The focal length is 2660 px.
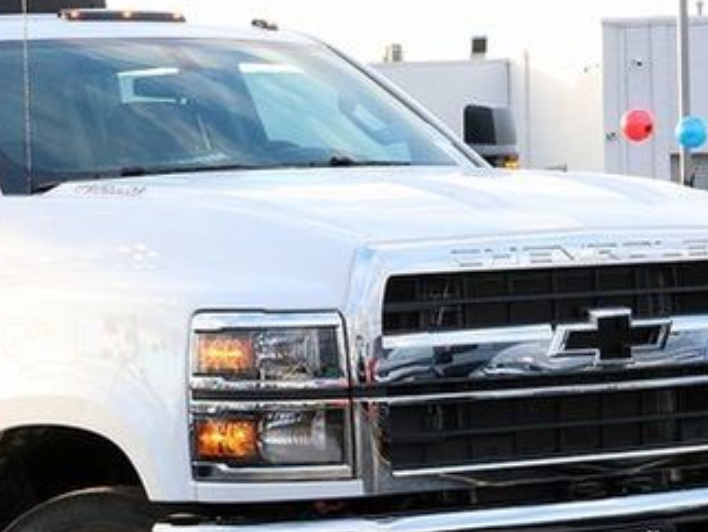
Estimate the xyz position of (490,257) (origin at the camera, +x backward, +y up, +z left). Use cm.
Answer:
(-631, 2, -32)

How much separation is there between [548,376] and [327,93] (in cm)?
204

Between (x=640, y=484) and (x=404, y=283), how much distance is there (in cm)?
84

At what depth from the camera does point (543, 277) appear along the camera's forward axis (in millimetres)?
6412

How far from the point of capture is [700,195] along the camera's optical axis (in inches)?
282

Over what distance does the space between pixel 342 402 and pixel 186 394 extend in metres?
0.38

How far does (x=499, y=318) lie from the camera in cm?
636

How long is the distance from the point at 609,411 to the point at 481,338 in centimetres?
43

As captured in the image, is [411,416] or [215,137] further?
[215,137]

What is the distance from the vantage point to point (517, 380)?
6.33 meters

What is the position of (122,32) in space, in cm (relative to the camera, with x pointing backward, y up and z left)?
(-804, 71, 70)

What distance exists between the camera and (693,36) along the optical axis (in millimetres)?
57274

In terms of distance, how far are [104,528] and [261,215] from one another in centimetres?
86

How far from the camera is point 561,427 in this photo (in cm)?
641

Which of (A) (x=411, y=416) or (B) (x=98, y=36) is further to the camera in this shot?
(B) (x=98, y=36)

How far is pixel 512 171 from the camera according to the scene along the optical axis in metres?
7.74

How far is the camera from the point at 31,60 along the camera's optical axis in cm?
773

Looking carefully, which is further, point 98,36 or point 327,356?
point 98,36

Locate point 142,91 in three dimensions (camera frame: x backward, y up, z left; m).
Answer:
(-7.71, 0.50, 0.61)

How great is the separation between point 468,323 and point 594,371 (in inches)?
13.9

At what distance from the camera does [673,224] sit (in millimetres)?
6715
